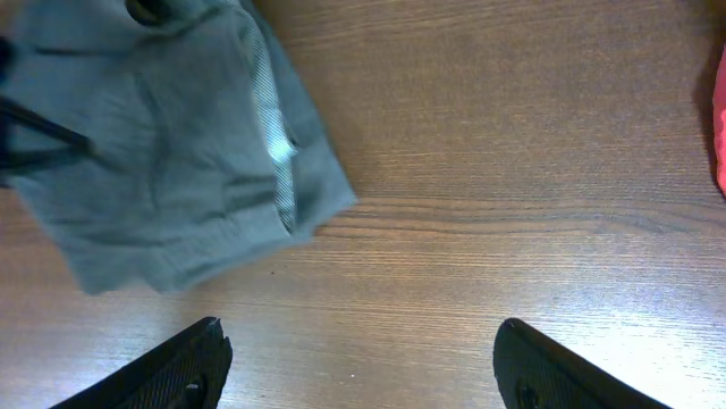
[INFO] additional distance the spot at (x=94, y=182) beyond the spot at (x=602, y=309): 9.2 cm.
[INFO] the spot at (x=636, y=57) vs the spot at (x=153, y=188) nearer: The spot at (x=636, y=57).
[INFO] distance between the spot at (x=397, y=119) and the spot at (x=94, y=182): 32.2 cm.
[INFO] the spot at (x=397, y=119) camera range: 32.1 cm.
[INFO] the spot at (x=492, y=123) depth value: 30.3 cm.
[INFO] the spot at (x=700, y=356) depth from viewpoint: 27.8 cm.
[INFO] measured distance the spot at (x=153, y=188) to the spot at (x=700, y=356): 49.4 cm.
